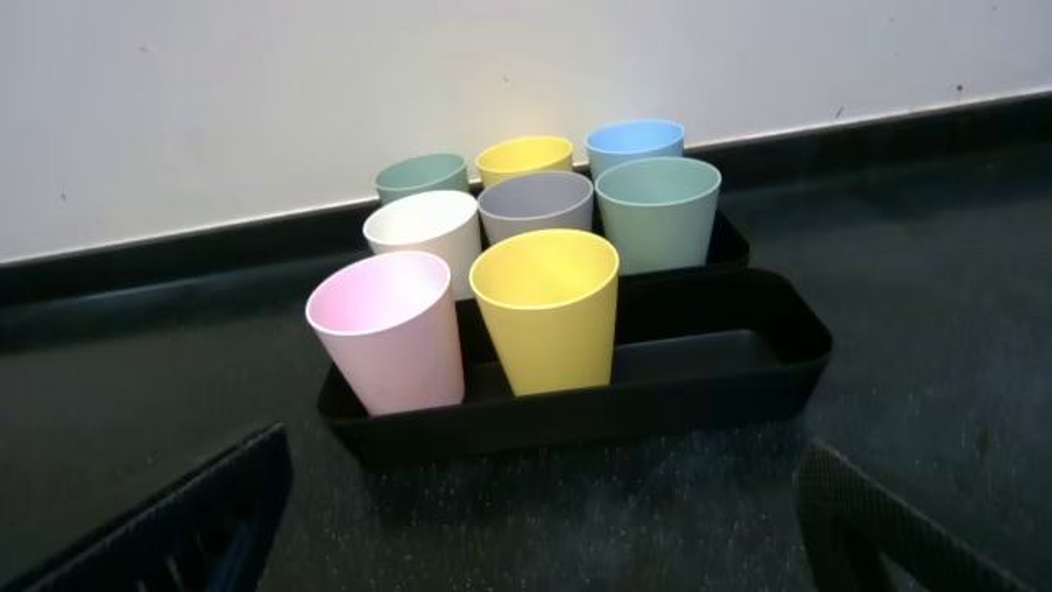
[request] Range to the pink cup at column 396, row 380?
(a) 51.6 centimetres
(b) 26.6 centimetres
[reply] b
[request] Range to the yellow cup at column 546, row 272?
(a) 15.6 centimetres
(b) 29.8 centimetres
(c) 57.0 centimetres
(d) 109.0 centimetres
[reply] b
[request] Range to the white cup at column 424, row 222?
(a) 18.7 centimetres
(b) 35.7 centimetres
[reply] b
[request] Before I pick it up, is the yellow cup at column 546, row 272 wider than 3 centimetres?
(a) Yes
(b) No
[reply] a
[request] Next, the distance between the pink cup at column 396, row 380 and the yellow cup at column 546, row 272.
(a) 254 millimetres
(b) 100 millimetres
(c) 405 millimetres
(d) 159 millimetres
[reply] b
